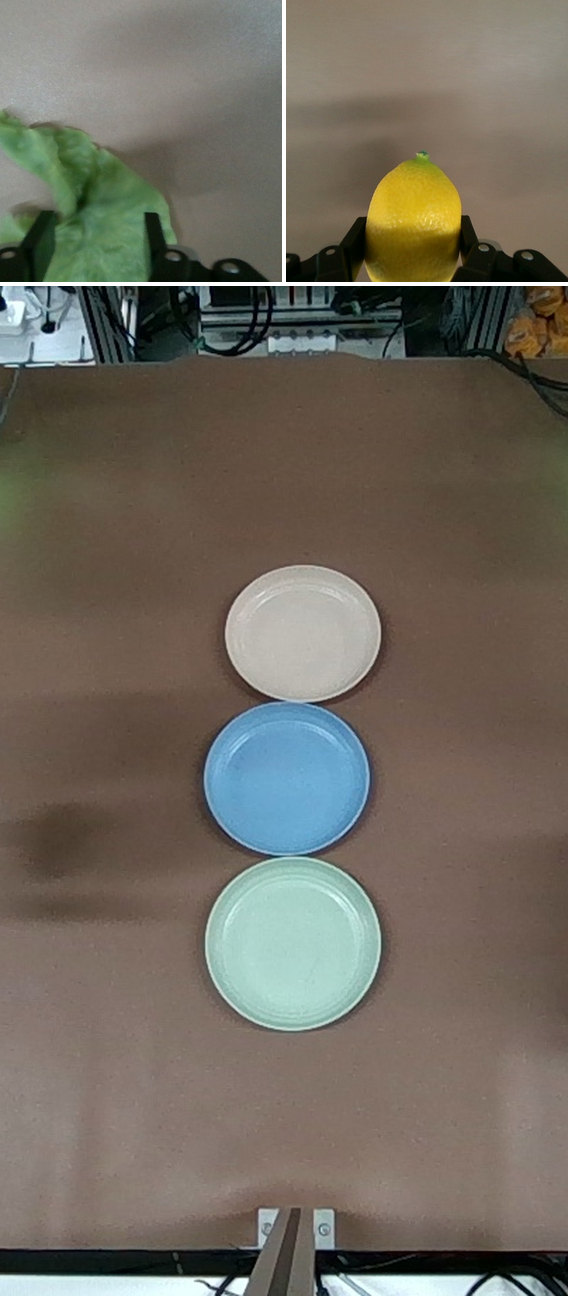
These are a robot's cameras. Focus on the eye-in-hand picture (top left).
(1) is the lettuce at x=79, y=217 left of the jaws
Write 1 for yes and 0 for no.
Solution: 1
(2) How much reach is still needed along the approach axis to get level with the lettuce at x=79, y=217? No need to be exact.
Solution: 4 cm
